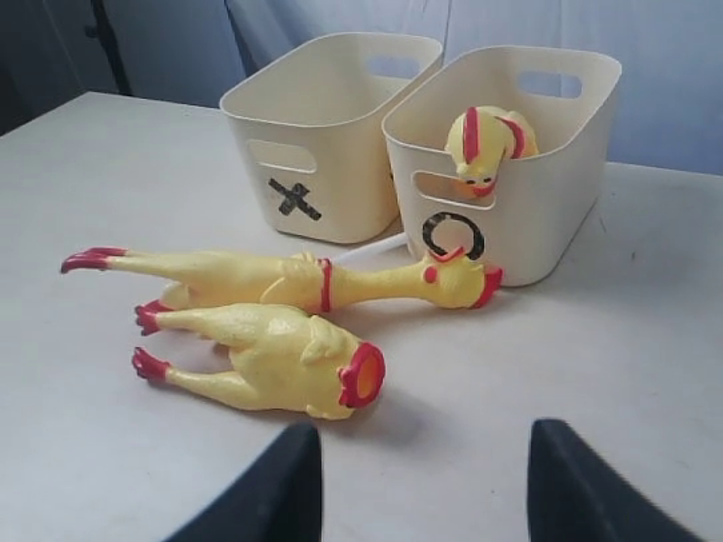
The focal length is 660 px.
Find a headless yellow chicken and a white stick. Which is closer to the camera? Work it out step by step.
Headless yellow chicken: pixel (295, 361), depth ~ 48.5 cm
White stick: pixel (395, 240), depth ~ 64.9 cm
Compare the depths: 48.5 < 64.9
Answer: headless yellow chicken
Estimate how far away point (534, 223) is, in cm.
57.5
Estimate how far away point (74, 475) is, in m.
0.508
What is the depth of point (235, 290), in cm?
55.2
